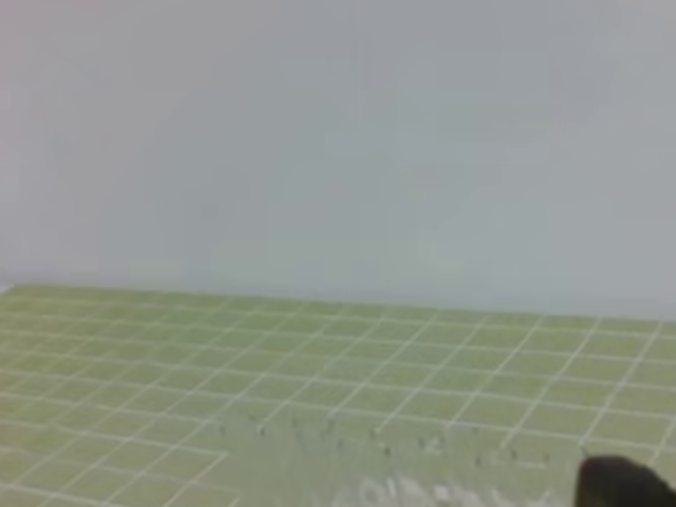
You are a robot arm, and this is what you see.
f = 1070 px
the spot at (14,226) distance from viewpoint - 1133 mm
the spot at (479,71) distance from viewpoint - 813 mm
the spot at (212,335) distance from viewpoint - 937 mm
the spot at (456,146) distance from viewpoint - 849 mm
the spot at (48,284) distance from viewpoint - 1139 mm
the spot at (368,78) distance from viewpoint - 859 mm
